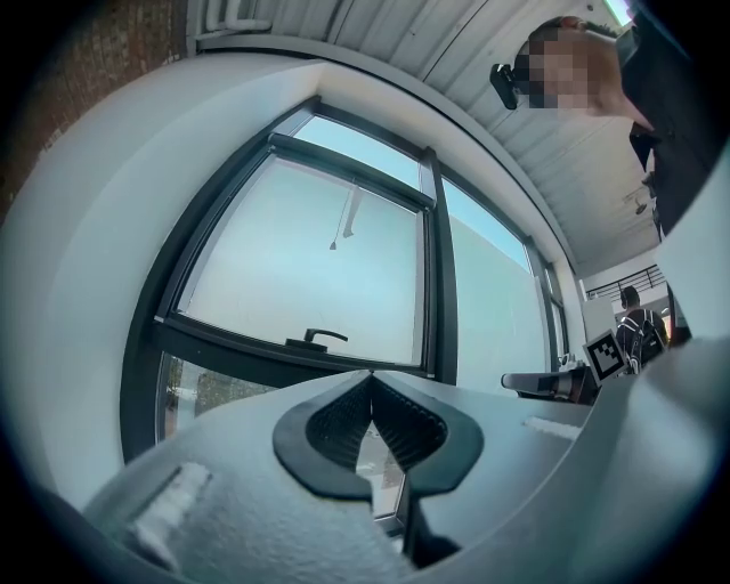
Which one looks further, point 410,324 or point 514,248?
point 514,248

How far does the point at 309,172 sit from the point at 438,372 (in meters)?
0.949

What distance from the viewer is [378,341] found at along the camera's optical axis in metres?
0.559

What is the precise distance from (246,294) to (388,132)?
1376 mm

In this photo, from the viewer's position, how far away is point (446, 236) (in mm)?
722

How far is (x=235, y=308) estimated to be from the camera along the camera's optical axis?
0.419 meters

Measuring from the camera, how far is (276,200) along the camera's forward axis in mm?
571

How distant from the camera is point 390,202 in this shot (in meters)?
0.810

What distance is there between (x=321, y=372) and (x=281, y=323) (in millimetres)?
182

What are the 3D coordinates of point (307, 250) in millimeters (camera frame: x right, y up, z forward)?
(-206, 118, 562)

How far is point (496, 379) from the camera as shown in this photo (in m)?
0.754

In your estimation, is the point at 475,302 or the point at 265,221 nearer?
the point at 265,221

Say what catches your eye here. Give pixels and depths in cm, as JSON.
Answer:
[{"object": "handle", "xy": [310, 337], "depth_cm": 45.9}]

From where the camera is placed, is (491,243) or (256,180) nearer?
(256,180)

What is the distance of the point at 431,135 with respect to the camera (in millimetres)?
975

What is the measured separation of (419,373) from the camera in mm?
497

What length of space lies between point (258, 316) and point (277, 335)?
8.0cm

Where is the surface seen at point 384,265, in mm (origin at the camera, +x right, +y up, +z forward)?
(68, 78, 673)
